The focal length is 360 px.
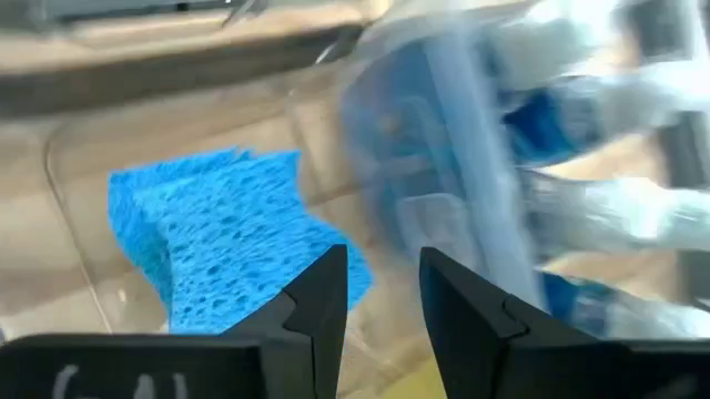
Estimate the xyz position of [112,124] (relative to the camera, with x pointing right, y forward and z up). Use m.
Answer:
(-0.141, 0.205, 0.045)

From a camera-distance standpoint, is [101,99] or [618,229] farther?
[101,99]

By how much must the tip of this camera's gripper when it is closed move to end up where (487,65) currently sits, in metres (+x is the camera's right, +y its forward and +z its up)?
(0.046, 0.046, 0.079)

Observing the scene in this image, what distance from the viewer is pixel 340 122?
0.858 feet

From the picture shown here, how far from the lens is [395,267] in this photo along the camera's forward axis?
280 millimetres

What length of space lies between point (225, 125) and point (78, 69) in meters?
0.079

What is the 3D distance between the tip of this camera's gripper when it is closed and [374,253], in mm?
164

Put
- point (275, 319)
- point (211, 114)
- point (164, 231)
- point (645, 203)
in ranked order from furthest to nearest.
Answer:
point (211, 114), point (164, 231), point (645, 203), point (275, 319)

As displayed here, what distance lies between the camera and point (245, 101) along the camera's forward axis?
236 mm

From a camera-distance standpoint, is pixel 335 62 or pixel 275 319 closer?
pixel 275 319

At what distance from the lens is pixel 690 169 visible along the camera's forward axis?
472mm

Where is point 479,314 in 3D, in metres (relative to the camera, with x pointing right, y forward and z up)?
(0.023, 0.068, -0.021)

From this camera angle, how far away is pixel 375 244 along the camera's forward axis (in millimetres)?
273

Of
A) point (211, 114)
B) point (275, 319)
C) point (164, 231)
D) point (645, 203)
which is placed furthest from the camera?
point (211, 114)

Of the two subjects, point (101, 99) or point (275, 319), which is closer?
point (275, 319)

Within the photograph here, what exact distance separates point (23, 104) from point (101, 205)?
6.2 centimetres

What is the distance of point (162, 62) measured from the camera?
203 millimetres

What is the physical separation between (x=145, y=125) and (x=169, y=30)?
0.057m

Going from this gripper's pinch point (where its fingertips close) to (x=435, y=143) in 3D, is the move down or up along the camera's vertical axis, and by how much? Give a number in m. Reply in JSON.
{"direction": "up", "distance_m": 0.049}

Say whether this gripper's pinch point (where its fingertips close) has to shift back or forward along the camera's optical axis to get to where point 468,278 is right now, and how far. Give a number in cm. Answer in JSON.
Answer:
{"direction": "back", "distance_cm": 2.7}

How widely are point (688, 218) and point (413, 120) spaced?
0.139 m

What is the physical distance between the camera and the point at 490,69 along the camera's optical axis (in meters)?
0.155

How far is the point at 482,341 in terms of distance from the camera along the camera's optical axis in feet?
0.221

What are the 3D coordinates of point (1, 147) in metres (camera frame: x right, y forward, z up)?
(-0.185, 0.185, 0.028)

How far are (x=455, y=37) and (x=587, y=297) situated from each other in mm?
160

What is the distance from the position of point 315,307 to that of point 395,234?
203 mm

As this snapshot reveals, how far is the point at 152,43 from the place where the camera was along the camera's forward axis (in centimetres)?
19.8
